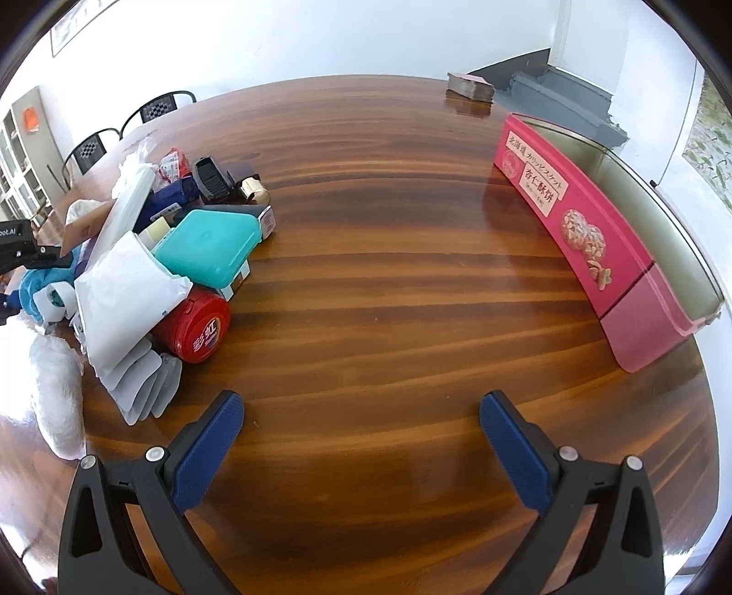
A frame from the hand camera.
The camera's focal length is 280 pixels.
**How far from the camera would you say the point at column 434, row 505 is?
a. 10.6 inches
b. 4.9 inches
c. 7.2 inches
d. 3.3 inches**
d. 3.3 inches

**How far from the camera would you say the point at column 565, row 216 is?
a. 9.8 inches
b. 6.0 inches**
b. 6.0 inches

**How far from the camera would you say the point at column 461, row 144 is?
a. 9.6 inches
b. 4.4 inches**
a. 9.6 inches

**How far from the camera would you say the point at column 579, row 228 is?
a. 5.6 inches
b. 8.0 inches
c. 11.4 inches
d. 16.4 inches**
a. 5.6 inches

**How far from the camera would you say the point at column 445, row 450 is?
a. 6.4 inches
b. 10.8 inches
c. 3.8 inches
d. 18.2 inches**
c. 3.8 inches

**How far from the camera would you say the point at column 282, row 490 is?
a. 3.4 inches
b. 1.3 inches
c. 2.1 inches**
a. 3.4 inches

